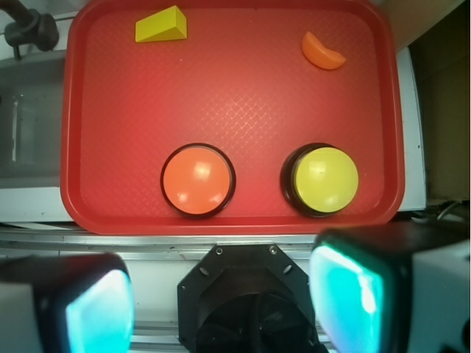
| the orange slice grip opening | 2.3 cm. |
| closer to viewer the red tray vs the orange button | The orange button. |
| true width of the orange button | 8.0 cm. |
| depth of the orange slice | 28.4 cm. |
